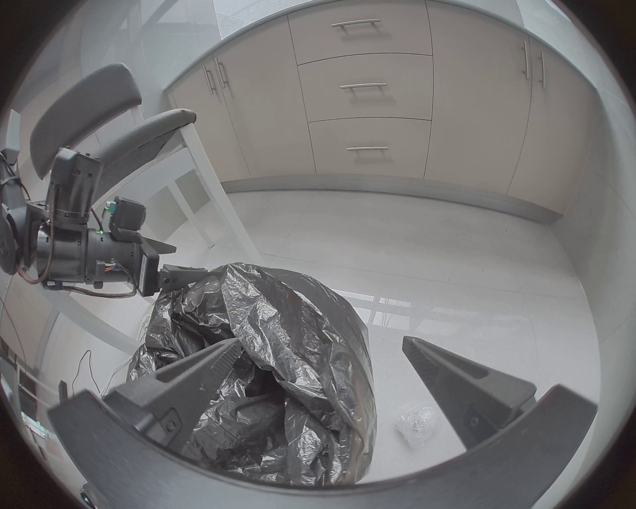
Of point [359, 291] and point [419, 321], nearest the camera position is point [419, 321].
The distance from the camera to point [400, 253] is forty-nine centimetres.
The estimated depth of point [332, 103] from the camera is forty-eight centimetres.
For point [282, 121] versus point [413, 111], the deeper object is point [282, 121].
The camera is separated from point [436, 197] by sixty-five centimetres.
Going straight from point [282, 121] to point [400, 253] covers sixty-seven centimetres.
